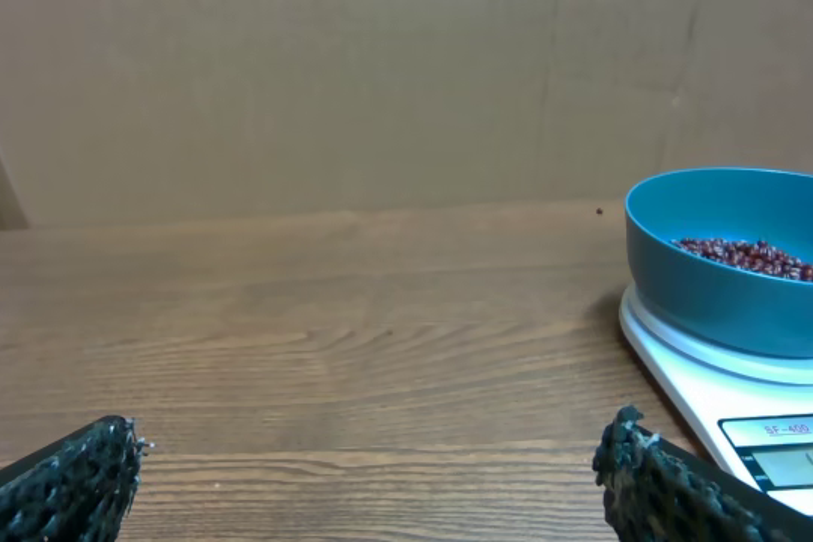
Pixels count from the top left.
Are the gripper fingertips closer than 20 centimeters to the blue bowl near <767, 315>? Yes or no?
no
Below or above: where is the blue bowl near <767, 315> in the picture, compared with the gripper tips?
above
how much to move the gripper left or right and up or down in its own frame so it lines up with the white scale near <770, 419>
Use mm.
216 millimeters to the right / 116 millimeters down
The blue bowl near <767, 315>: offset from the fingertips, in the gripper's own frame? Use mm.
209 millimeters to the right / 62 millimeters down / 152 millimeters forward
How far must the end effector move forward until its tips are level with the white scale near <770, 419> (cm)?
13.2 centimeters
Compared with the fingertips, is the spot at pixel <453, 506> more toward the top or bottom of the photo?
bottom
